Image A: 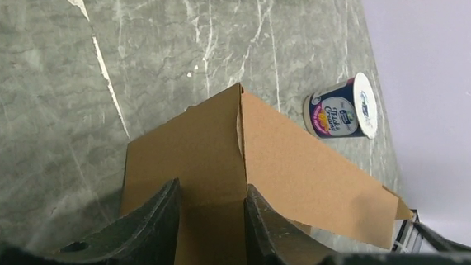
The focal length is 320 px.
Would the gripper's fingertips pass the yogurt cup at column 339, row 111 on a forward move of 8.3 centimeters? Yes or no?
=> no
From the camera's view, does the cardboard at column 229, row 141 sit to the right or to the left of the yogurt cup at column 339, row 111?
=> left
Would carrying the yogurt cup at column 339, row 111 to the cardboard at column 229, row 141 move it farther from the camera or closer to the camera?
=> closer
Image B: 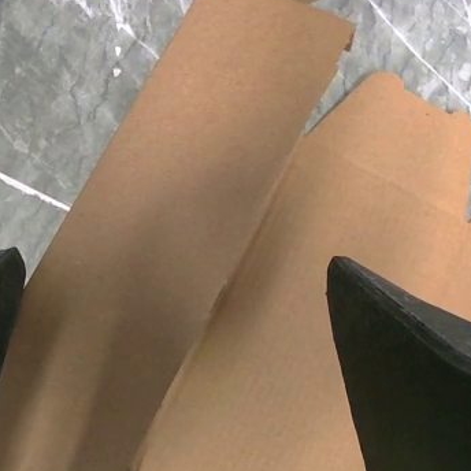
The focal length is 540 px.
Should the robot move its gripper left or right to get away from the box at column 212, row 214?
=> left
